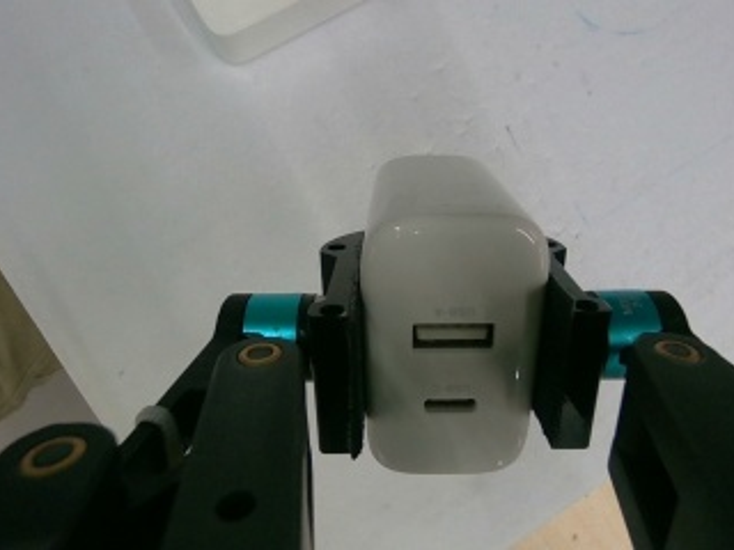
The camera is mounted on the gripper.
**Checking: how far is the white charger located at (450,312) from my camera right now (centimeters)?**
8.7

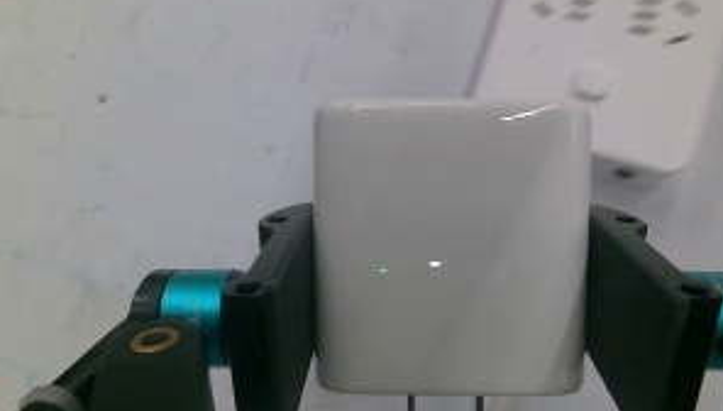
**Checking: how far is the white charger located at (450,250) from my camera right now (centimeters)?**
9.0

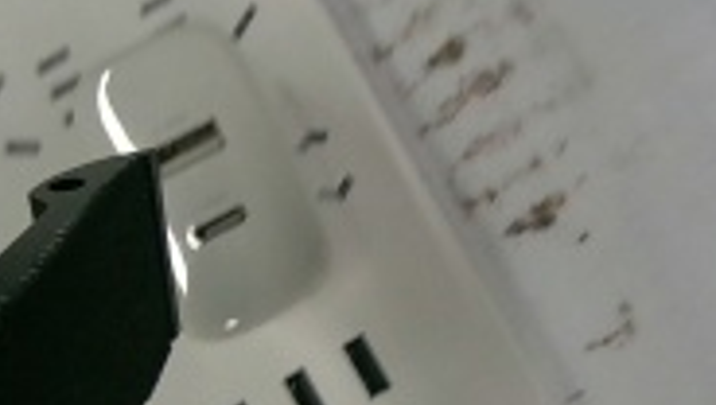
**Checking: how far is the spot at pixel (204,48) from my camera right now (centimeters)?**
18.2

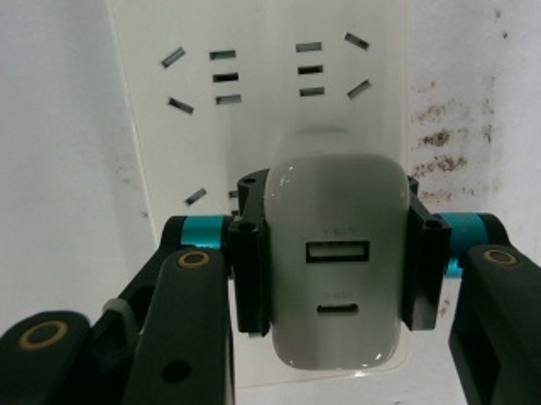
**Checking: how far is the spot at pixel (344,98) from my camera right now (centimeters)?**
11.1

